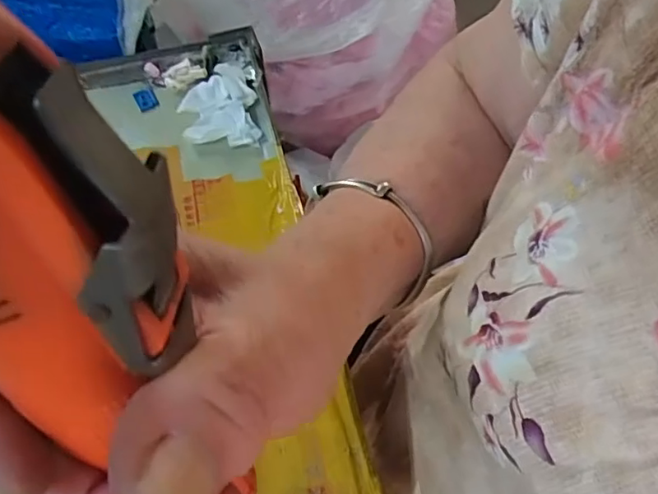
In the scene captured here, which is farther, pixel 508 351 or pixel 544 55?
pixel 544 55

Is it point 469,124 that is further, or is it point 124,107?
point 124,107

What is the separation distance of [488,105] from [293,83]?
0.557 metres

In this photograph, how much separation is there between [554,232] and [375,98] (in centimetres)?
67.1

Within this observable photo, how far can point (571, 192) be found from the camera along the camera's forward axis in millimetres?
167

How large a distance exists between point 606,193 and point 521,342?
4.8 centimetres

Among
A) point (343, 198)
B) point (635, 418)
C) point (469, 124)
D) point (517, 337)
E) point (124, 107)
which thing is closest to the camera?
point (635, 418)

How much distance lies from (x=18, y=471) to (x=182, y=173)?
0.321 m

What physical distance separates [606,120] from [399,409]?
225 mm

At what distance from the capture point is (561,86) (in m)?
0.193

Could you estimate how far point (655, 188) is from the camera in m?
0.146

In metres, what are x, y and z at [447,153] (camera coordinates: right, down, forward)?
(0.055, -0.043, 0.263)

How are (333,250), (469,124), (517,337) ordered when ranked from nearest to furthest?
(517,337) → (333,250) → (469,124)

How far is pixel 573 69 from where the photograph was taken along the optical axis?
0.185 metres

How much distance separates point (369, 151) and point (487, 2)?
5.937ft

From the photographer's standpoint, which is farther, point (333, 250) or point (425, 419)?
point (425, 419)

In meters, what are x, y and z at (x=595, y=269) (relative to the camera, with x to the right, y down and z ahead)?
(0.071, 0.006, 0.153)

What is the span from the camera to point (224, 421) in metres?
0.099

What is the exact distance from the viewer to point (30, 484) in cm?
11.0

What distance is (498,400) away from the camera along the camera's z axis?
17.5cm

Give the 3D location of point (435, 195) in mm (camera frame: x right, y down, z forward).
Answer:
(46, -22, 248)

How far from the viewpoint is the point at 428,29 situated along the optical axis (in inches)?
33.34

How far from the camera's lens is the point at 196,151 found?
1.370ft
